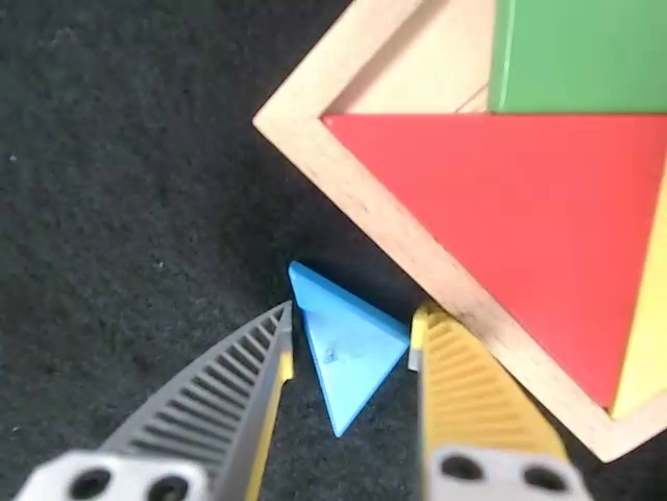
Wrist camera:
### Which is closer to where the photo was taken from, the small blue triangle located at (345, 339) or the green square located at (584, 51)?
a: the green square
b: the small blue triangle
a

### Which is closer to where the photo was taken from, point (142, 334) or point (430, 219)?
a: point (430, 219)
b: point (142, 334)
a

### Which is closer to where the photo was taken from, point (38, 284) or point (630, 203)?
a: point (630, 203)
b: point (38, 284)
a

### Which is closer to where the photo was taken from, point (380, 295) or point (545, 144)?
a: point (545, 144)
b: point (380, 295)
a

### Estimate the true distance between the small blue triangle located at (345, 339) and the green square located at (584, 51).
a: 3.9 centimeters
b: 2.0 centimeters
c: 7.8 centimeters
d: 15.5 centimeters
c

